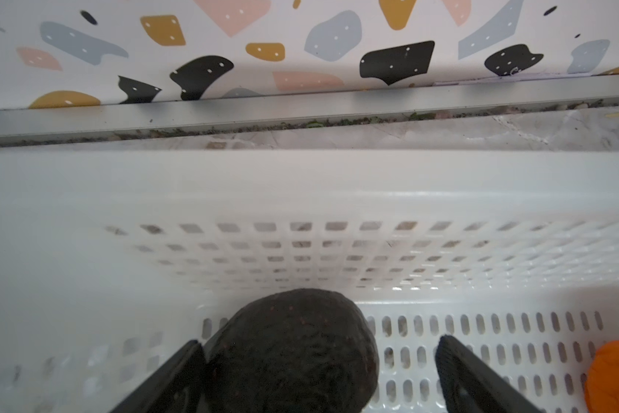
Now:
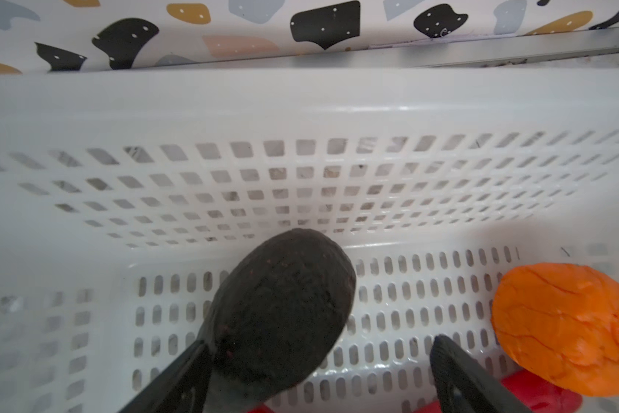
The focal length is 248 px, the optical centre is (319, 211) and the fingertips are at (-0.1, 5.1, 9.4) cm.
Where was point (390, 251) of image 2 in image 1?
[454, 308]
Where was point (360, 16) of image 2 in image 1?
[432, 55]
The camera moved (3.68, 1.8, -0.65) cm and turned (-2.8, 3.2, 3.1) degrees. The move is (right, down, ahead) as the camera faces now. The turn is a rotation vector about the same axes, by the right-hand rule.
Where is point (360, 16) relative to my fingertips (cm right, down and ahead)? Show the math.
Same point in image 1: (432, 55)
Lens distortion: small
With the camera's turn undone = (432, 55) rotated by (2.8, -3.2, -3.1) degrees = (410, 36)
Parallax in x = 410 - 360 = 50 px
Pixels from centre = 410 - 319 = 91 px
Depth = (focal length · move right - pixels from centre · move ahead) / parallax = (248 · 3.68 - 91 · (-0.65)) / 50 = (912.64 - (-59.15)) / 50 = 971.79 / 50 = 19.4 cm
Right of the camera ≈ 3.2 cm
Down from the camera ≈ -14.3 cm
From the fingertips = (right, down, depth) - fingertips = (3.2, -14.3, 19.4) - (-0.1, 5.1, 9.4) = (3.3, -19.4, 10.0) cm
Would the fingertips close on that exact spot? no
